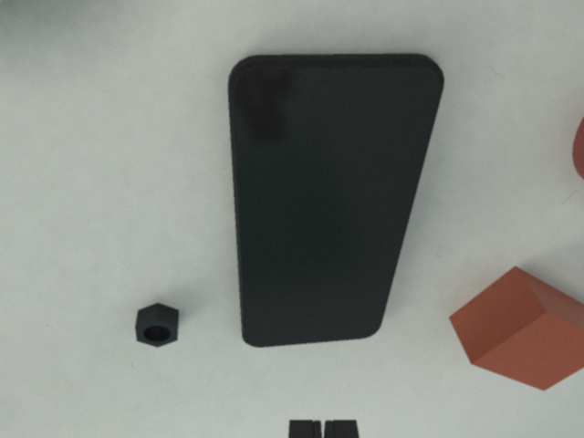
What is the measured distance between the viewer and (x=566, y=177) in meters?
0.199

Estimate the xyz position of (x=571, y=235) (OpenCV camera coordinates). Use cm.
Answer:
(13.8, 0.8, 22.4)

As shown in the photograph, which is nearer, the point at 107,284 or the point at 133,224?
the point at 133,224

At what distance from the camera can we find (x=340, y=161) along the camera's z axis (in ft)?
0.553

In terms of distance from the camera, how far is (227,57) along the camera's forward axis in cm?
14.7

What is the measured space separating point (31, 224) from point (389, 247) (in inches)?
5.85

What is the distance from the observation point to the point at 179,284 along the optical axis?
0.211 metres

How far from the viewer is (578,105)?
6.91 inches

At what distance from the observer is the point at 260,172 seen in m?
0.167

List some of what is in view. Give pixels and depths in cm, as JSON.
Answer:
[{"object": "block", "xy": [523, 330], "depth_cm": 21.8}, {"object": "phone", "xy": [325, 187], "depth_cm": 17.5}, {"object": "nut", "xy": [157, 318], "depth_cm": 21.1}]

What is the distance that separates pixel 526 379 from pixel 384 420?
0.115m

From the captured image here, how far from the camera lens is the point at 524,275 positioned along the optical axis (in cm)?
23.1

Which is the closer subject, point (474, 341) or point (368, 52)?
point (368, 52)

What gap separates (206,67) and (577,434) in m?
0.436

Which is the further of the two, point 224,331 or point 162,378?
point 162,378

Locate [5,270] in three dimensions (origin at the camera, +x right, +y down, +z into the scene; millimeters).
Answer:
(-122, 22, 193)

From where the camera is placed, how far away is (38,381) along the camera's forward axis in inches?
9.70

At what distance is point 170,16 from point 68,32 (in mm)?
31
